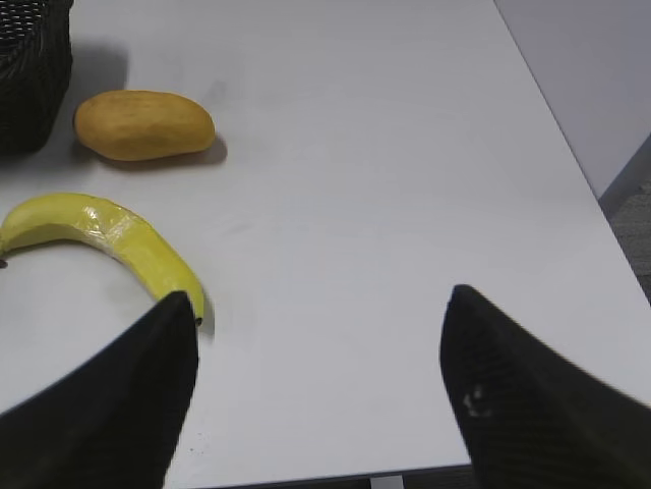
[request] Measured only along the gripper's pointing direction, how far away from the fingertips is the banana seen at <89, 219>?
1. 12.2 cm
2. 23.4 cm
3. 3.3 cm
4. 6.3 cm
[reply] 2. 23.4 cm
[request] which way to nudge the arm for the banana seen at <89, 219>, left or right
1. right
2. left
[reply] 2. left
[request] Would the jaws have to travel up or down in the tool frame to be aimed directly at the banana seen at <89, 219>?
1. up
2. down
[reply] 2. down
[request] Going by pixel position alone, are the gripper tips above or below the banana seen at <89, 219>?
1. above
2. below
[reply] 2. below
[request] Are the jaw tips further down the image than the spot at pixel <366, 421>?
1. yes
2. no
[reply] 2. no
